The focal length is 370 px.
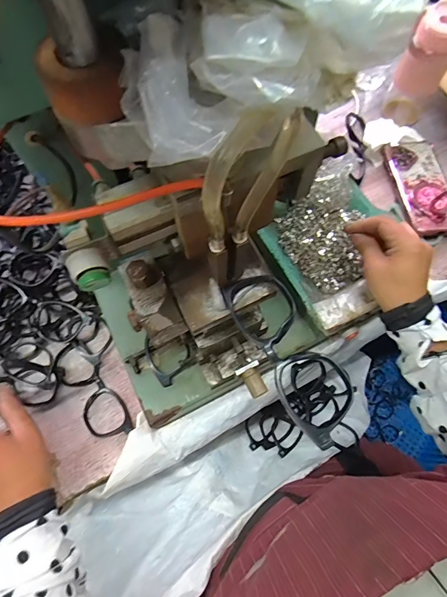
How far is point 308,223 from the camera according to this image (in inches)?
17.68

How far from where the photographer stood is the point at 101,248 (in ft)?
0.695

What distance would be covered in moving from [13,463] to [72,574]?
10.7 centimetres

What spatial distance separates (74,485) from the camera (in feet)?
1.347

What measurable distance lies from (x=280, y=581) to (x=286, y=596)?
0.047 feet

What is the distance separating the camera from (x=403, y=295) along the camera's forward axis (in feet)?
1.187

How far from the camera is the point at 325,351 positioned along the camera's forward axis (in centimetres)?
47.2

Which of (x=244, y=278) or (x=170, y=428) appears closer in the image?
(x=244, y=278)

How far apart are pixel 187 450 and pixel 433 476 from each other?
9.81 inches

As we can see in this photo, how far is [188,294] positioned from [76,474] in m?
0.270

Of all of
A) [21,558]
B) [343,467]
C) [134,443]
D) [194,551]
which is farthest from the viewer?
[343,467]

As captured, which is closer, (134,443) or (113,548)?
(134,443)

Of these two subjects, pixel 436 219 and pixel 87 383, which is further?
pixel 436 219

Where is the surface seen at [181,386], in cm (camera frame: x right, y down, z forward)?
(-4.6, 9.7, 40.7)

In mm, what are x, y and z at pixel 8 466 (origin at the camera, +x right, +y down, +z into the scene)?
(-184, 143, 314)

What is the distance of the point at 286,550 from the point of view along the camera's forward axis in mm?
282

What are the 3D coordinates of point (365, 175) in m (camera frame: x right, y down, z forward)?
(0.222, -0.192, 0.573)

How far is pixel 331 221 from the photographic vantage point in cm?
45.3

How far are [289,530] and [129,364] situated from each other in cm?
22.7

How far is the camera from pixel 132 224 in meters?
0.208

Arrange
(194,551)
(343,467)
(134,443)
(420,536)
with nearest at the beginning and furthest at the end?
(420,536) → (134,443) → (194,551) → (343,467)

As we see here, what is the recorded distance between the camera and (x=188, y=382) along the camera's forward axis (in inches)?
16.06

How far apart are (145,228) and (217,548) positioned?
0.374 meters
